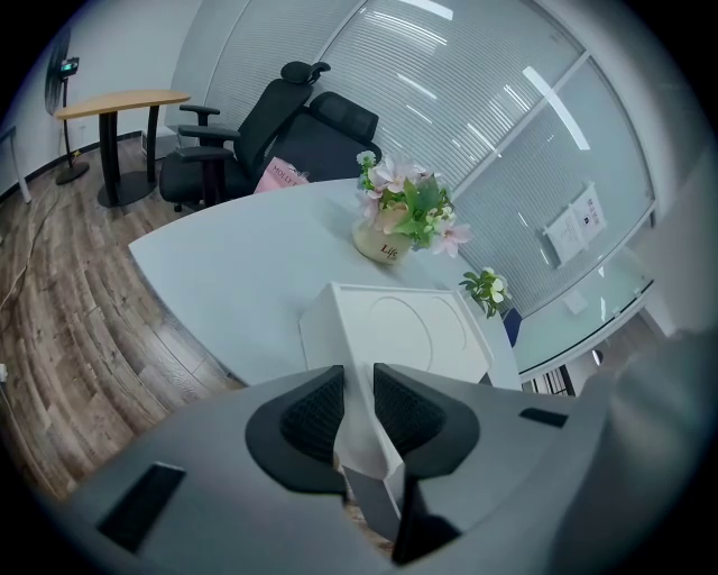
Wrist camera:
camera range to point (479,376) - 18.1 cm
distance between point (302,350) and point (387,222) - 22.5 cm
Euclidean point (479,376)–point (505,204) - 100.0 cm
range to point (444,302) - 23.7 cm
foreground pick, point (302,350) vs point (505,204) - Point (302,350)
